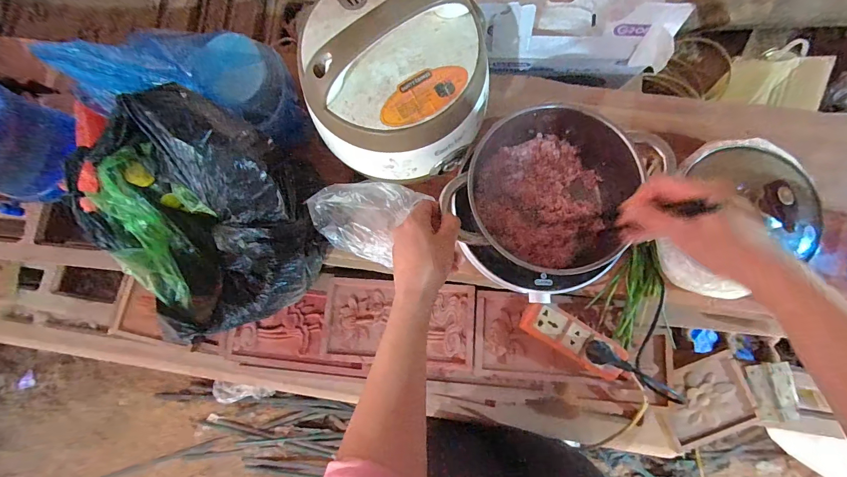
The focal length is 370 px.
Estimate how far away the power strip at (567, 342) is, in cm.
57.1
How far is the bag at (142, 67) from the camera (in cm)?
55.0
